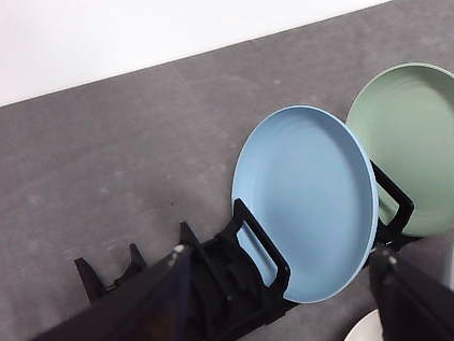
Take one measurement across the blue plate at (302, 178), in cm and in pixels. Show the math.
Physical span ≈ 19.7 cm
Opposite edges: (267, 117), (353, 278)
Span in pixels = √((353 - 267)² + (278 - 117)²) = 183 px
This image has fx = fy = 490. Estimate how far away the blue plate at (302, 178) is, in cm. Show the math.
Distance = focal length · physical span / span in pixels = 490 · 19.7 / 183 = 52.7 cm
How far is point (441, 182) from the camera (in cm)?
56.1
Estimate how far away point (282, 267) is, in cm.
48.8
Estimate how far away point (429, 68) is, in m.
0.563
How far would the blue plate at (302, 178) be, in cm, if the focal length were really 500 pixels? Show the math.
Distance = focal length · physical span / span in pixels = 500 · 19.7 / 183 = 53.8 cm
